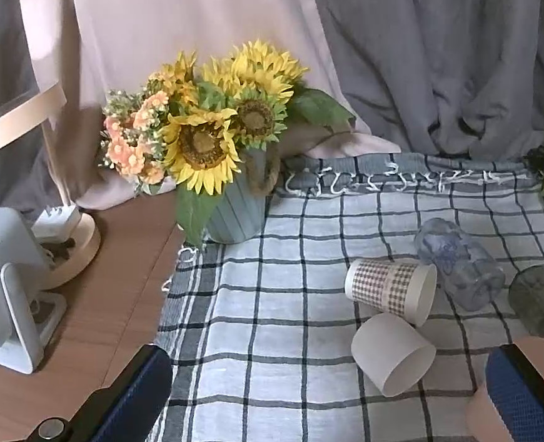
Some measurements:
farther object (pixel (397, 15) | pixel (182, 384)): pixel (397, 15)
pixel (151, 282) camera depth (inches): 21.6
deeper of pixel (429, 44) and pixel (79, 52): pixel (79, 52)
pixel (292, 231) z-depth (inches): 23.0
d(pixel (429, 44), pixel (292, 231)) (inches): 14.0
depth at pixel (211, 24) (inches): 21.4
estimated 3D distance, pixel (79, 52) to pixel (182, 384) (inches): 23.7
